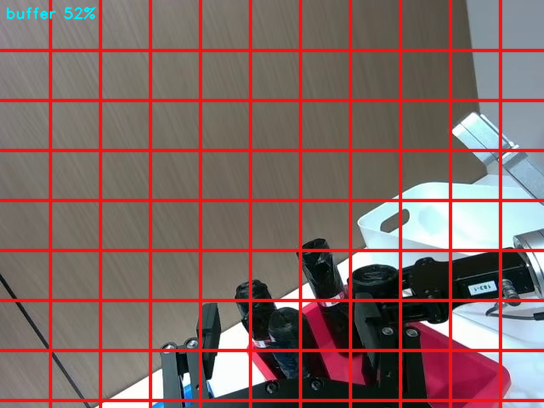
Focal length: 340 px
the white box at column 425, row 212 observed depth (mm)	649
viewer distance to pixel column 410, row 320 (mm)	297
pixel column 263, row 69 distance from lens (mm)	571
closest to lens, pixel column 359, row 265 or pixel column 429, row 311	pixel column 429, row 311
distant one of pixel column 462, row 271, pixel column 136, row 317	pixel column 136, row 317
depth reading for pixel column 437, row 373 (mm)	372
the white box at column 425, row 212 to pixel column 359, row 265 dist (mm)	166
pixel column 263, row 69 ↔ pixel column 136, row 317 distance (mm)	460
